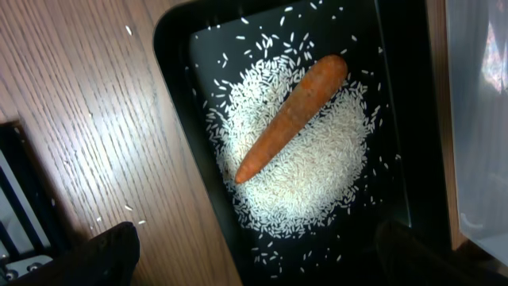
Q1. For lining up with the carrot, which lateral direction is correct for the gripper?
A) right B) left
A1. A

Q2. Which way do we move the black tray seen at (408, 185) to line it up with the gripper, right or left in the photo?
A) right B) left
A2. B

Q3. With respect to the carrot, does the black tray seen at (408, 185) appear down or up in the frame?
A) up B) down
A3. B

